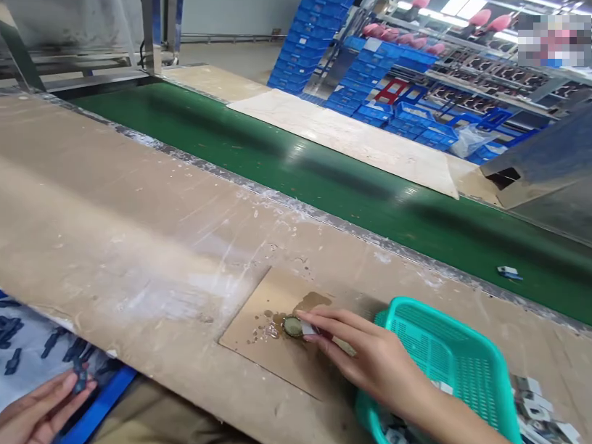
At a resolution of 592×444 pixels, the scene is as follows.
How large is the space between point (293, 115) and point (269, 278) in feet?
2.64

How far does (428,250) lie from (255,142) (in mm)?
538

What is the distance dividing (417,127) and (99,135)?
3.71 metres

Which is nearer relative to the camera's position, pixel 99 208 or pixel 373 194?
pixel 99 208

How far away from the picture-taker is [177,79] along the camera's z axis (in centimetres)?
72.7

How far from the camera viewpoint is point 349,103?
115.09 inches

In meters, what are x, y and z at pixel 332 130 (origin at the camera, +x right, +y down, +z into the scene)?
(0.125, -0.440, 0.892)

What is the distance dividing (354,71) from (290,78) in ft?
2.20

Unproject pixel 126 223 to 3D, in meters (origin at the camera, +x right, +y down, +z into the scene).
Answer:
(-0.263, 0.005, 0.310)

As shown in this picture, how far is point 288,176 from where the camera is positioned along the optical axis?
0.57 meters

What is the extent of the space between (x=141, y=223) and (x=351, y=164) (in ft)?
2.05

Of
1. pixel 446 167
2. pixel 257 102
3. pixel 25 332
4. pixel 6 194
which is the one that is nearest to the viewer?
pixel 6 194

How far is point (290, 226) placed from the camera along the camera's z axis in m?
0.46

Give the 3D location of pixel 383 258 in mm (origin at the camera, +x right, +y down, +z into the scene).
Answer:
(158, 93, 510)

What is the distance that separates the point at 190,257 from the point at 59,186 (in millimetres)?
269

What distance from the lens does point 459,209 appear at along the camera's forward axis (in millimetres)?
805

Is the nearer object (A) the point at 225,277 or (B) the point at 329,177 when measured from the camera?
(A) the point at 225,277

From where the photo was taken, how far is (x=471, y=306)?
0.53m

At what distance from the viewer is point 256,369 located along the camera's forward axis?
27.6 centimetres

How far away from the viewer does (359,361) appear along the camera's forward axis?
0.26 metres

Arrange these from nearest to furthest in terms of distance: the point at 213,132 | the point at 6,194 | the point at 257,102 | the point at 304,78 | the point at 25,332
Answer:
the point at 6,194, the point at 25,332, the point at 213,132, the point at 257,102, the point at 304,78

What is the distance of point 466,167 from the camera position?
45.01 inches

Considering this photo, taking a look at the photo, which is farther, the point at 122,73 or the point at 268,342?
the point at 122,73
